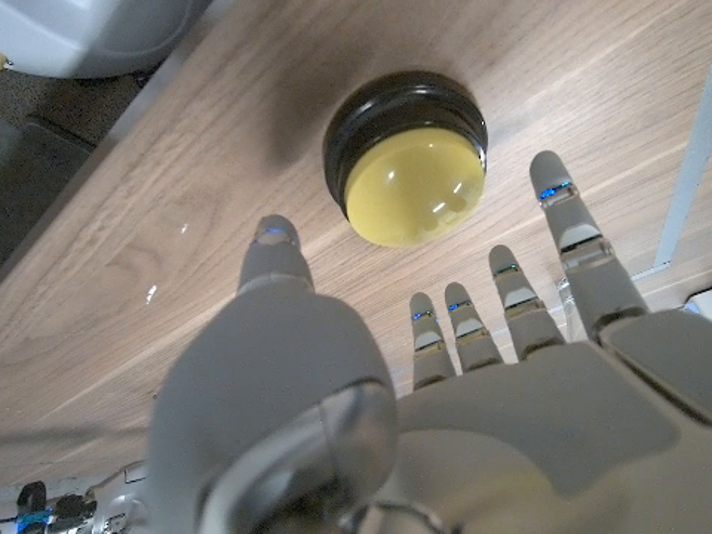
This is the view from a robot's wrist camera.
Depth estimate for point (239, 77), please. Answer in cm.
14.3 centimeters
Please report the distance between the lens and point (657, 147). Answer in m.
0.199 meters
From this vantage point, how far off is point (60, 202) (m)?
0.198 meters
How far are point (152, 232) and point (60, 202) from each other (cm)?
4.2 centimeters
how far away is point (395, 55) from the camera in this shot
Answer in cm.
14.1 centimeters
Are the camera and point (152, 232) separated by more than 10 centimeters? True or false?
true
